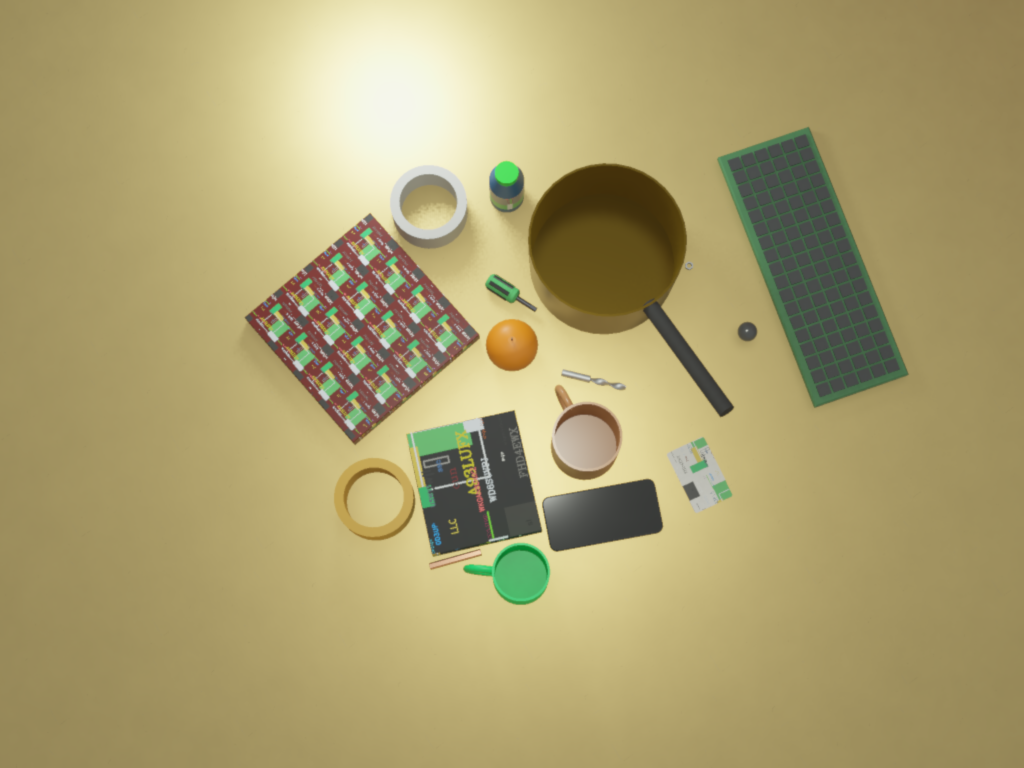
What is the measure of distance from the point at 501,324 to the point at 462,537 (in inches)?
10.88

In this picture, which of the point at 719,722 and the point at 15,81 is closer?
the point at 719,722

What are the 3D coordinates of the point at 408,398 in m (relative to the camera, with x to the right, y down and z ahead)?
(-0.134, 0.019, 2.181)

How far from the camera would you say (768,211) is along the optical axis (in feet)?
7.28

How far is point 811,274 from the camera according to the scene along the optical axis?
220.3 centimetres

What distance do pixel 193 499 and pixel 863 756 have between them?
35.81 inches

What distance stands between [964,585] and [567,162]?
755 mm

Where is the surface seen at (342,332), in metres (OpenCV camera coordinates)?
(-0.220, -0.067, 2.180)

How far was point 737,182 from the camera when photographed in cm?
222.7

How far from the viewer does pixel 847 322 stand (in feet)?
7.19

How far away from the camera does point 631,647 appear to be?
212.9cm

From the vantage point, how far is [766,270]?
220.8 cm

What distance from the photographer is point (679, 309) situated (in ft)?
7.26

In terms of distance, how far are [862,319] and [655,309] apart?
29.6cm

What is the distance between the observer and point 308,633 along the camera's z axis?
6.994ft
